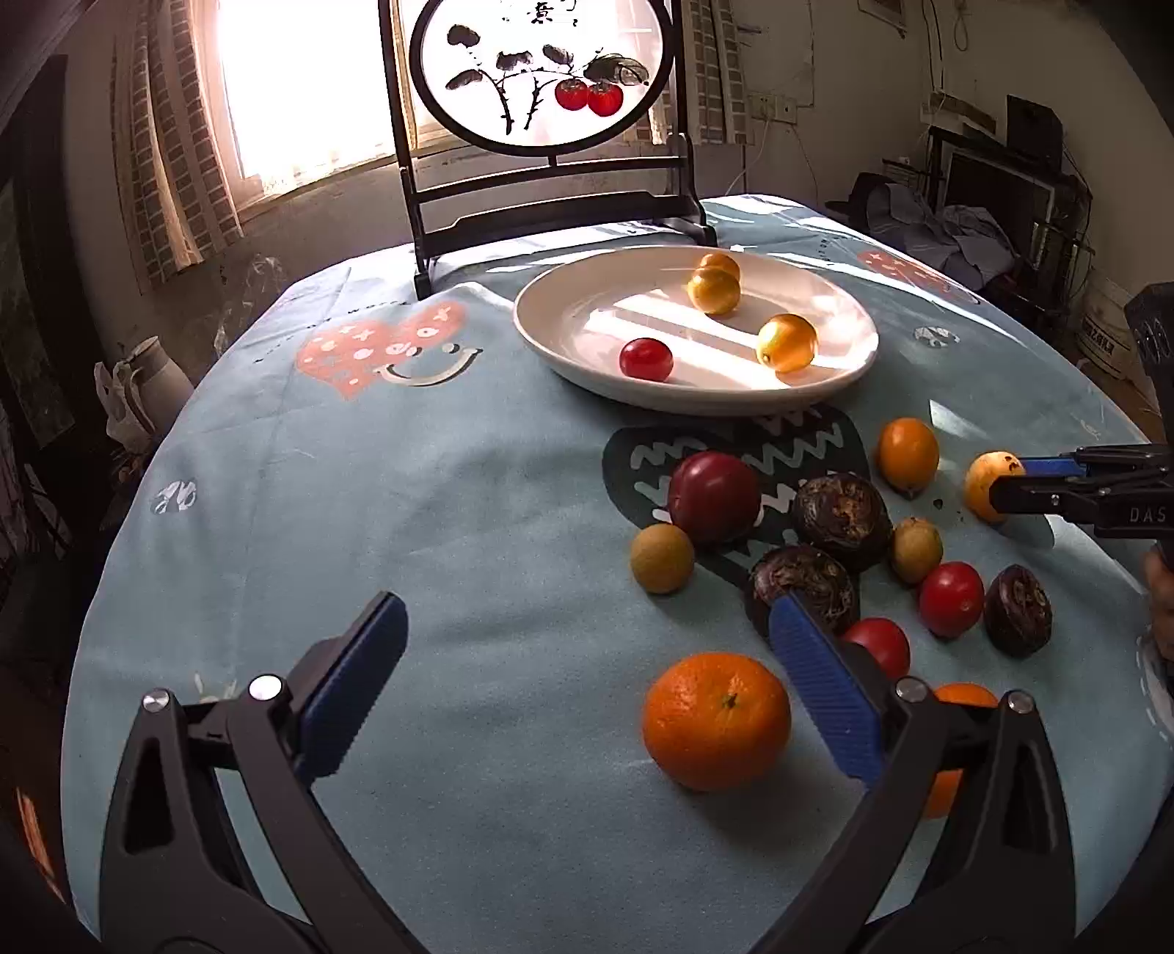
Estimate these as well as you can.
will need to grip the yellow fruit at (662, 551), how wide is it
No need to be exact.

The breadth of the yellow fruit at (662, 551) is about 24 mm.

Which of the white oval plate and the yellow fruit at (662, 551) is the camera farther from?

Of the white oval plate and the yellow fruit at (662, 551), the one sitting further away is the white oval plate.

